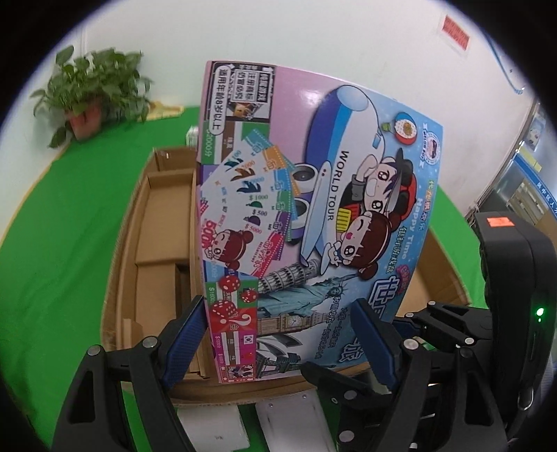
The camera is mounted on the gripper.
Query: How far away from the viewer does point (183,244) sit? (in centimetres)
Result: It's 21.3 centimetres away.
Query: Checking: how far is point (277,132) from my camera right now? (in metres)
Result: The depth is 0.072 metres.
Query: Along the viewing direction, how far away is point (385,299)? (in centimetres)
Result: Roughly 11.4 centimetres from the viewpoint.
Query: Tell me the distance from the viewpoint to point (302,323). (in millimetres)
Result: Maybe 107 millimetres.
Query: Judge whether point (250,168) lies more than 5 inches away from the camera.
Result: Nope.
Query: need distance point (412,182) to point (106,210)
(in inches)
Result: Straight line: 16.9 inches.
